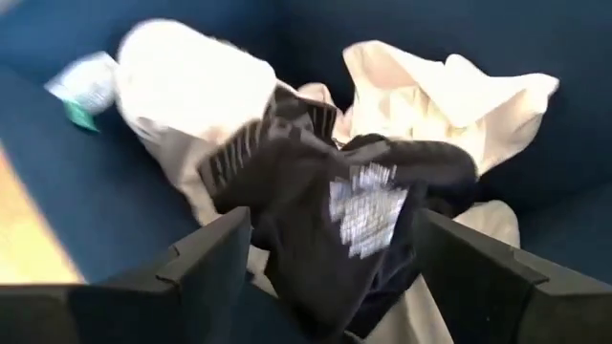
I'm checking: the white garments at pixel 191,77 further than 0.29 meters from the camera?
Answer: no
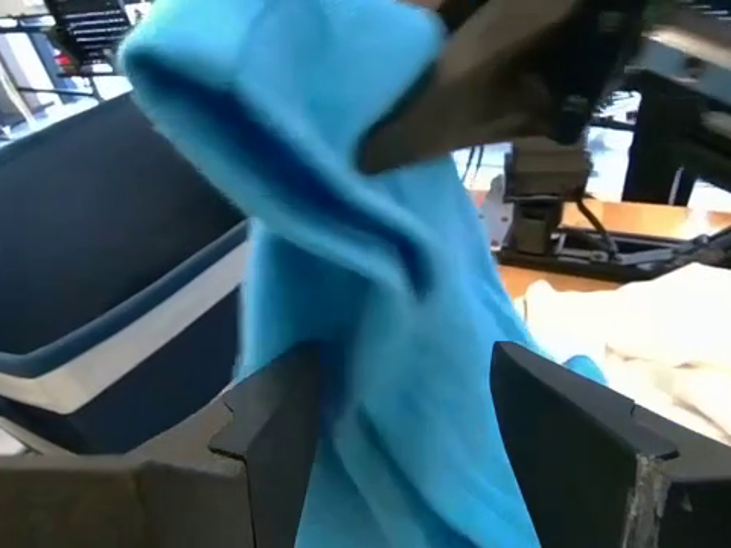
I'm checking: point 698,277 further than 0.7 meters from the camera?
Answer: no
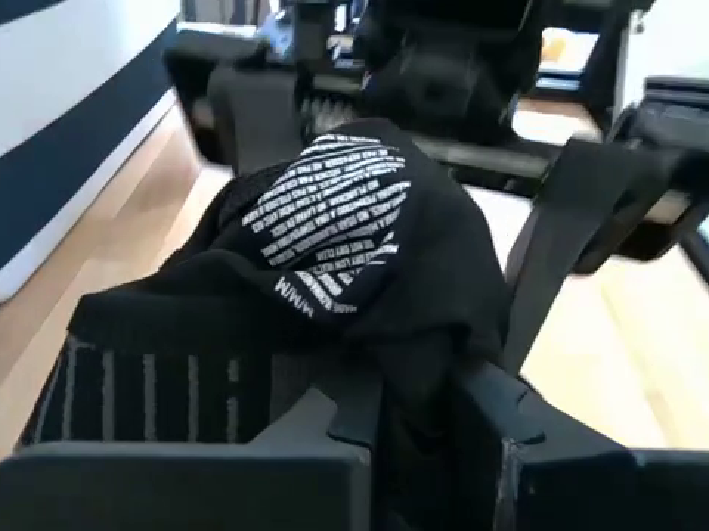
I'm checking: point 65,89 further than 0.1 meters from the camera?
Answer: yes
